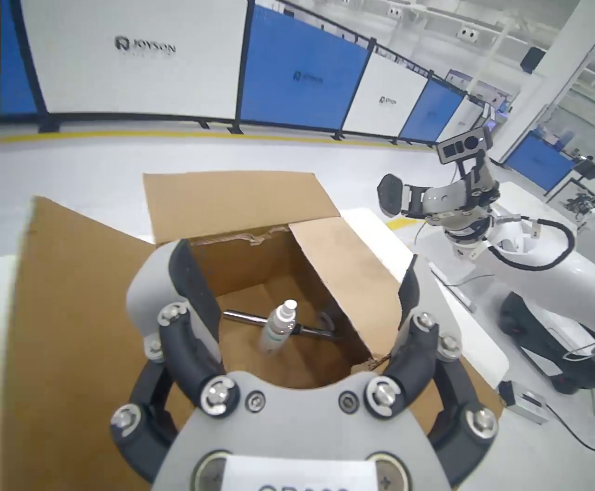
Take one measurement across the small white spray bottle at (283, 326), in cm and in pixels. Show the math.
Actual size ~ 4.1 cm
Endpoints: (267, 319), (293, 331)
Size in pixels = sqrt((293 - 267)**2 + (331 - 319)**2) = 29 px
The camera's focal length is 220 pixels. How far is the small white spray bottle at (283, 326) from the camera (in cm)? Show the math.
Depth = focal length * actual size / size in pixels = 220 * 4.1 / 29 = 31.1 cm
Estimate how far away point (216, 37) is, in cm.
164.1
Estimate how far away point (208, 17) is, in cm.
152.6
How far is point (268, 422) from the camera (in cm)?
5.6
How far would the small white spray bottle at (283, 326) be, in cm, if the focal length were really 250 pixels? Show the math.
Depth = focal length * actual size / size in pixels = 250 * 4.1 / 29 = 35.3 cm
